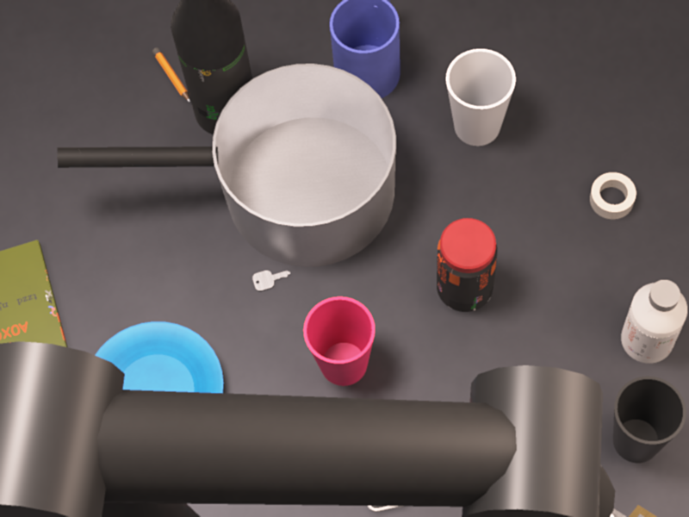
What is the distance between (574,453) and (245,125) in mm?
792

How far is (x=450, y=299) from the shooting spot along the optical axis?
1643 mm

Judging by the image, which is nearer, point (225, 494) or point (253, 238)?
point (225, 494)

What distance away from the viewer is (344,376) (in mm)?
1600

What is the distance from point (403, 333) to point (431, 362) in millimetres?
46

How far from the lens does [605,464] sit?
1.59 meters

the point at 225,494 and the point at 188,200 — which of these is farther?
the point at 188,200

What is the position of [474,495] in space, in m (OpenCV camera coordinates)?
(0.090, 0.162, 1.031)

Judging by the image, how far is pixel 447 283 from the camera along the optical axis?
63.29 inches

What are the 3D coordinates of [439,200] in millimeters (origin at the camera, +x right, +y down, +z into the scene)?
(109, -67, 1725)

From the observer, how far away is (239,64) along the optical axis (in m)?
1.66

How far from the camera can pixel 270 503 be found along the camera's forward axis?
3.277 ft

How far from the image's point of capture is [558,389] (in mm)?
1048

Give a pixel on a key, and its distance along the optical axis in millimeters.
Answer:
[267,279], 1691 millimeters

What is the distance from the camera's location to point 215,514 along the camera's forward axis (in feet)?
5.21

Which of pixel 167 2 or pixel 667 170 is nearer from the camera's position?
pixel 667 170

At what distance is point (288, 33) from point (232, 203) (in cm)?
29.4

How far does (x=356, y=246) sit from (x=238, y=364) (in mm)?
187
